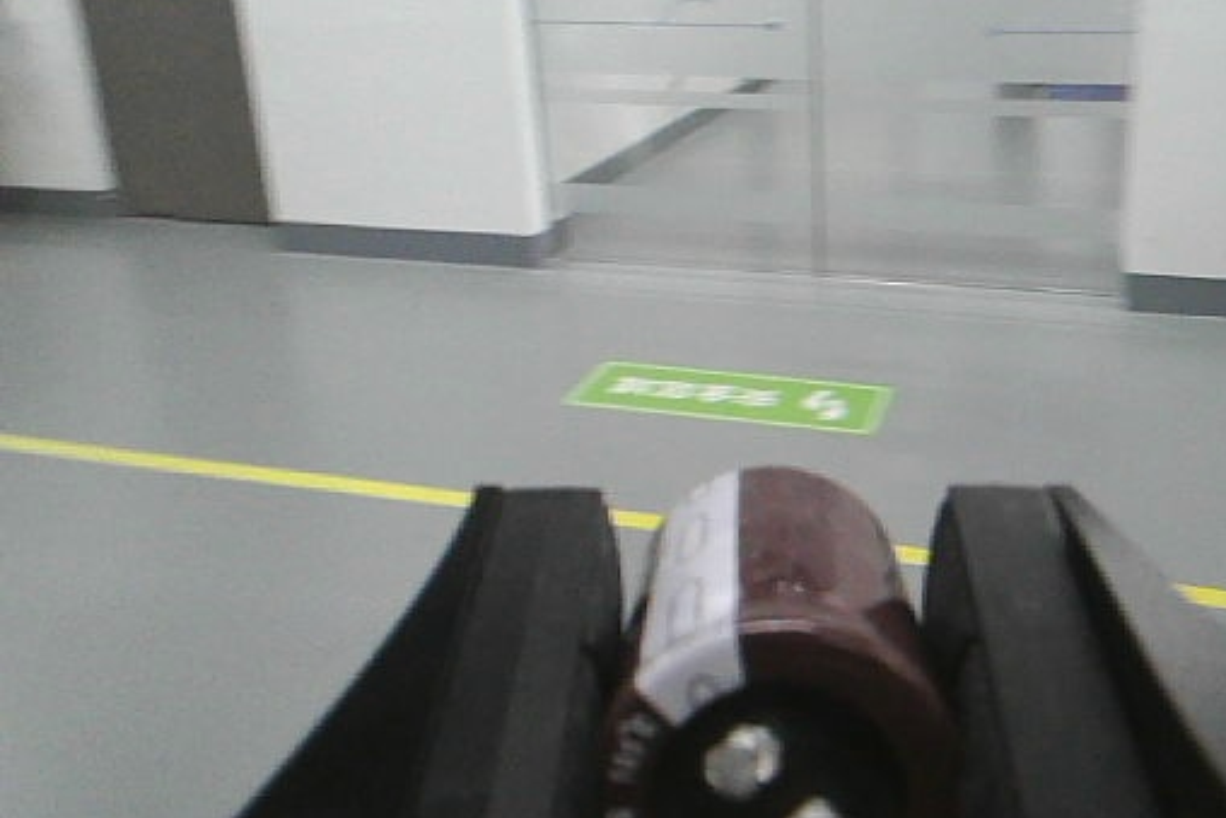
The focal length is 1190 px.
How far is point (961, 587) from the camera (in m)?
0.094
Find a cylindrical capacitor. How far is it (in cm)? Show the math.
Pixel: (785, 638)
Edge pixels: (631, 665), (927, 665)
Size in pixels = 927 − 631 = 296 px
Physical size ≈ 2.2 cm
Distance from the camera = focal length × physical size ÷ size in pixels = 1190 × 2.2 ÷ 296 = 8.8 cm
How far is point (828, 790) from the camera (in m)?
0.090
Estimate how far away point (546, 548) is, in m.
0.098
